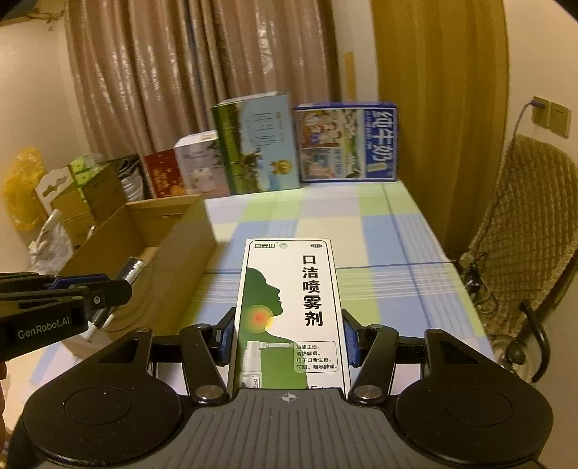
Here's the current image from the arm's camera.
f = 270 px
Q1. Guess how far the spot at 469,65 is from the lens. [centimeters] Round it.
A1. 56

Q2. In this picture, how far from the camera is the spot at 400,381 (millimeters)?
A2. 285

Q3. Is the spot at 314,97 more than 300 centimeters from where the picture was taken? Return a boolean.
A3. False

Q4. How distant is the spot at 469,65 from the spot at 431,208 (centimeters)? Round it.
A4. 55

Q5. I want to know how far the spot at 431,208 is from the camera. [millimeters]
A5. 897

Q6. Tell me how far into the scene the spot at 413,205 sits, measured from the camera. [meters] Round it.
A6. 0.63

